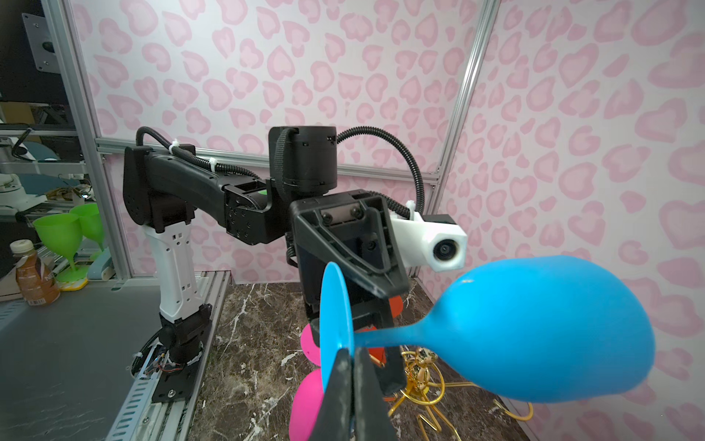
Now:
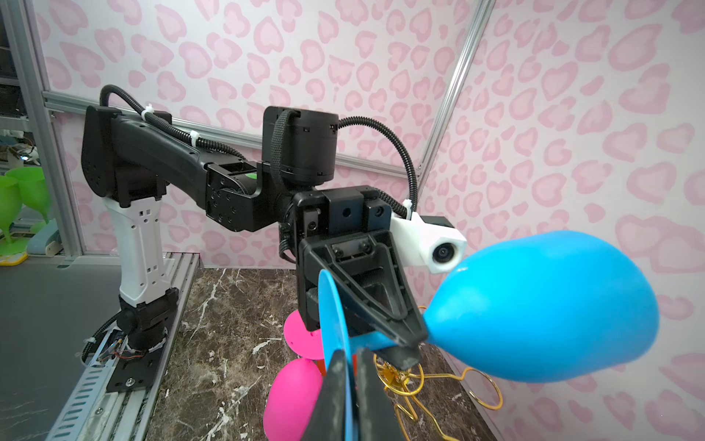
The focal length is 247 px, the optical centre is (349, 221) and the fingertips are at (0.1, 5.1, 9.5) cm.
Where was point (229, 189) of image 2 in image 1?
[243, 206]
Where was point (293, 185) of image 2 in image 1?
[300, 196]
